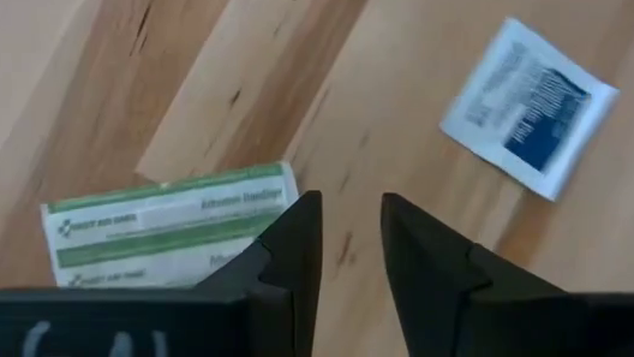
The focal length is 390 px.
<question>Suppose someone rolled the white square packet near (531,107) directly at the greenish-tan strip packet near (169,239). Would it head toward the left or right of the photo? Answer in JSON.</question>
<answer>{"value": "left"}</answer>
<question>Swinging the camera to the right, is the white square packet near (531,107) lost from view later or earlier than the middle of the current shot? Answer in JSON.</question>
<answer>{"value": "later"}</answer>
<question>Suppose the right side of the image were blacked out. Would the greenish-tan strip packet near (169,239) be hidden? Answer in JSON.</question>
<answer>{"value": "no"}</answer>
